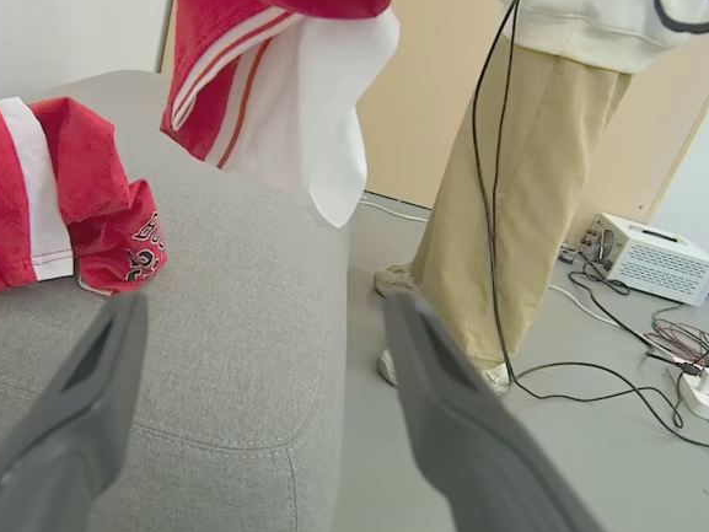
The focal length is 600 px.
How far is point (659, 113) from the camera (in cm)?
218.3
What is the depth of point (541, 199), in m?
0.983
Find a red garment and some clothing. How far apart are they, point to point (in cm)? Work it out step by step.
Red garment: pixel (35, 203), depth ≈ 41.0 cm
Clothing: pixel (564, 98), depth ≈ 92.1 cm
Difference in the image plane ≈ 65.0 cm
Depth difference = 92.1 - 41.0 = 51.1 cm
Total distance = √(difference in the image plane² + depth difference²) = √(65.0² + 51.1²) = 82.7 cm
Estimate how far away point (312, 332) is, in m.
0.543
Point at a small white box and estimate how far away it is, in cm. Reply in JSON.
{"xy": [646, 258], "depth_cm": 207.9}
